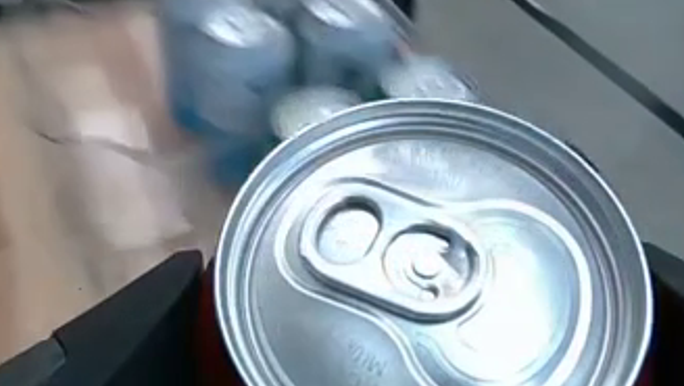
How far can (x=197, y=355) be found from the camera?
0.093 meters

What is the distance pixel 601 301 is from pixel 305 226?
0.127ft

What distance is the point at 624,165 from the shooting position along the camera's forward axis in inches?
73.25

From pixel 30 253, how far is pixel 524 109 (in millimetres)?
1779

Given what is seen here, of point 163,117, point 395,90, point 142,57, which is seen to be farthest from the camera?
point 142,57

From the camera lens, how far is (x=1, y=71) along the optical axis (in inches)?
22.47

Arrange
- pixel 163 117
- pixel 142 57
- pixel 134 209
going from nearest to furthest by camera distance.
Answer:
pixel 134 209, pixel 163 117, pixel 142 57

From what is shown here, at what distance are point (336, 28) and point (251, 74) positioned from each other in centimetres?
6.2

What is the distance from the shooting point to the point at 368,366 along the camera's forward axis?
3.24 inches

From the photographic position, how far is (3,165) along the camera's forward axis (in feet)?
1.618

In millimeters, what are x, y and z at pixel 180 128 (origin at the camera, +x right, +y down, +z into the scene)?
(-127, -51, 527)

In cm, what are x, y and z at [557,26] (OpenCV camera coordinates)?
(75.7, -58.7, 237.1)

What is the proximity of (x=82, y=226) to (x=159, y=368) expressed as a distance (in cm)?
40.8

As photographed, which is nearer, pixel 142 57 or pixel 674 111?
pixel 142 57

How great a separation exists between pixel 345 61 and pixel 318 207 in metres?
0.351

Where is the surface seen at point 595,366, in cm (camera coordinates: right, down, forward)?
(3.0, 2.0, 8.1)

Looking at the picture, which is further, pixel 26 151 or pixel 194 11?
pixel 26 151

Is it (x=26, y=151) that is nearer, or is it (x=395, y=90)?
(x=395, y=90)

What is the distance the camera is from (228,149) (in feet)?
1.482

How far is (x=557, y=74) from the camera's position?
85.14 inches

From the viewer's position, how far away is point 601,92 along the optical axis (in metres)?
2.107

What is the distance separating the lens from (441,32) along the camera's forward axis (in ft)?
7.604
